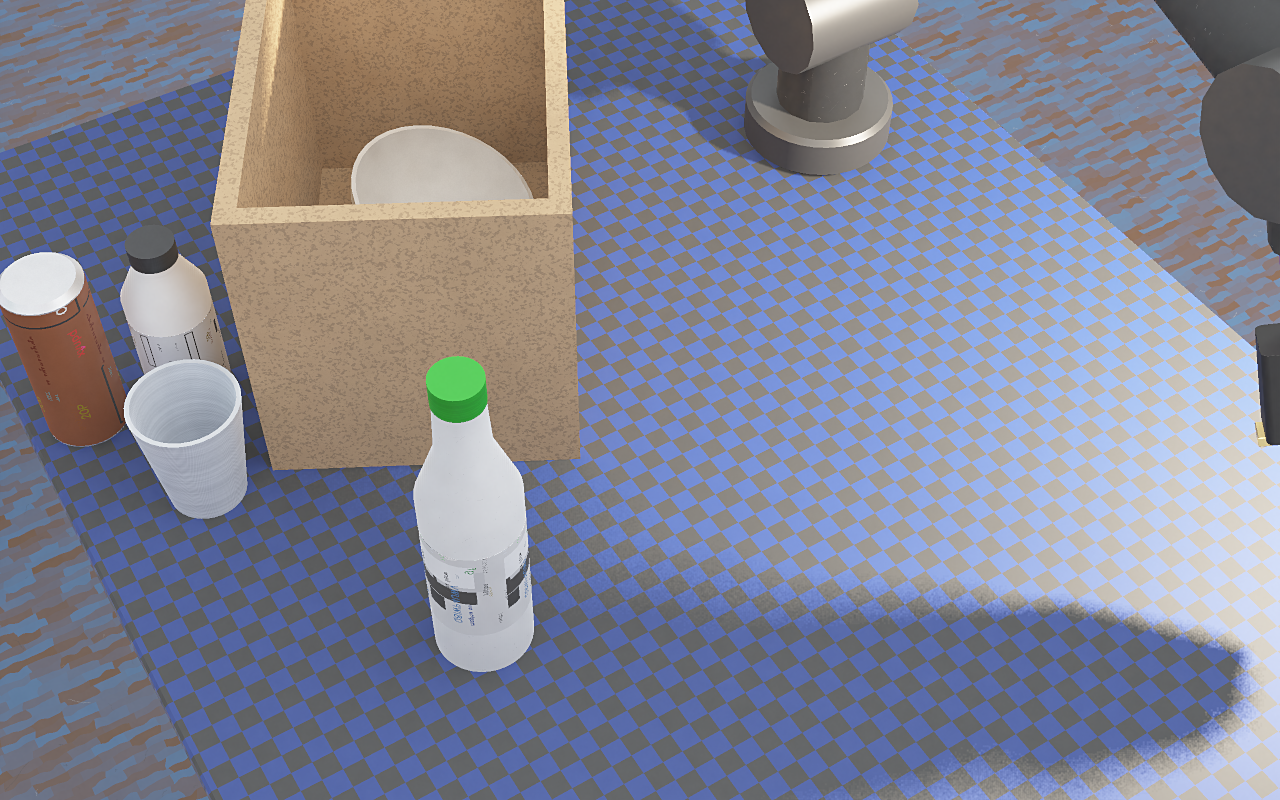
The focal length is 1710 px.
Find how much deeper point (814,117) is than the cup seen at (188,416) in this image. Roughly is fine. Approx. 20 cm
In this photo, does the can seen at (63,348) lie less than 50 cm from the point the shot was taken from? No
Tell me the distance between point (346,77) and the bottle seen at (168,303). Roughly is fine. Approx. 26 cm
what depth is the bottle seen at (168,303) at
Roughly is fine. Approx. 106 cm
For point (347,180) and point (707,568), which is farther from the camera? Point (347,180)
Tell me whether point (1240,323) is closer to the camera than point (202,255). No
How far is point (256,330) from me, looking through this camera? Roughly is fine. Approx. 101 cm
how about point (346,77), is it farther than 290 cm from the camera No
